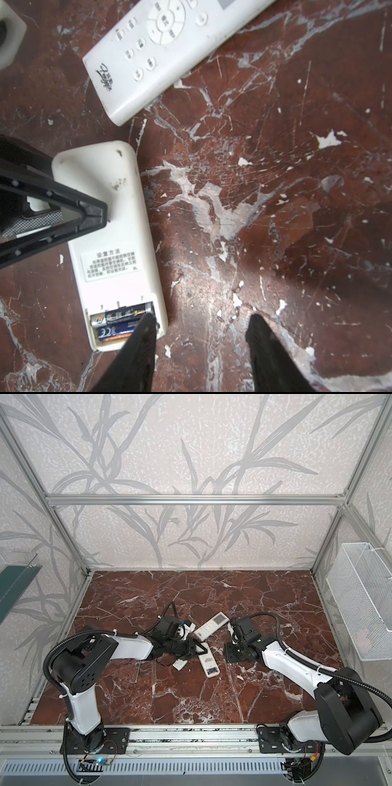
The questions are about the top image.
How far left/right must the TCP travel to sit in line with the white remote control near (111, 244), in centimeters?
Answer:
5.8 centimeters left
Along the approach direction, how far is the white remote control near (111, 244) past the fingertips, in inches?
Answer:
about 2.4 inches
